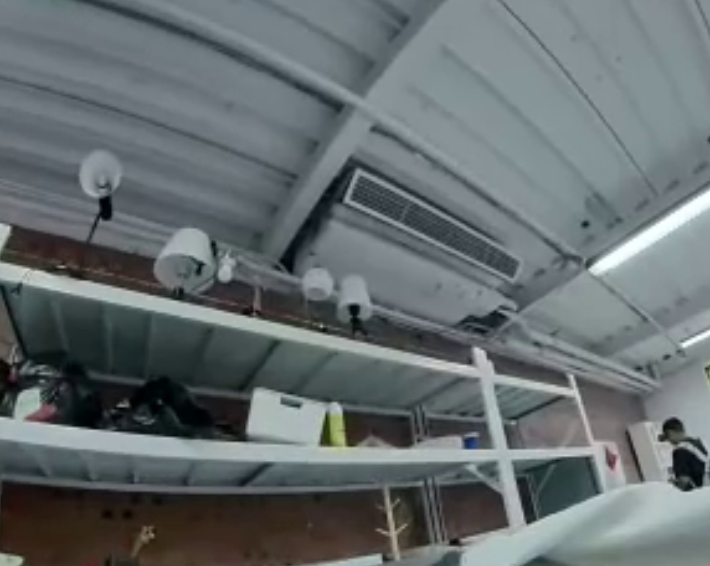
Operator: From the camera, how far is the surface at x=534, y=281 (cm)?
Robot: approximately 275.1 cm
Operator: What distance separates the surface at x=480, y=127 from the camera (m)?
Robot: approximately 1.800 m
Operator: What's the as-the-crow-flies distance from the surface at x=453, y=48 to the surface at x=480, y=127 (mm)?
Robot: approximately 429 mm
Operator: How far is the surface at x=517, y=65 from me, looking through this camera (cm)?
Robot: approximately 153.5 cm
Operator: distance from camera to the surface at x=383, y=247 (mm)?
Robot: approximately 2010 mm
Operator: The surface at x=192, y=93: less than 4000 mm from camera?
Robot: yes
